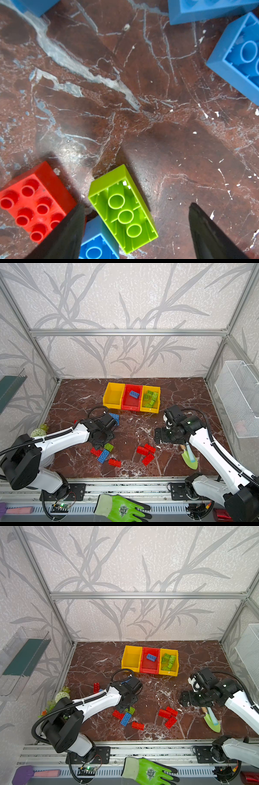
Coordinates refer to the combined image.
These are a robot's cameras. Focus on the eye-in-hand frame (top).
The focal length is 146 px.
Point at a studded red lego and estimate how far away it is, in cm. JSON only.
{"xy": [34, 202], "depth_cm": 10.6}
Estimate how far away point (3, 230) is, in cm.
12.8
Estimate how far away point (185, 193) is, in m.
0.148
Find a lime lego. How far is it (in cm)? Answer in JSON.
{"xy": [123, 209], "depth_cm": 11.6}
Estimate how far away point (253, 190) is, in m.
0.162
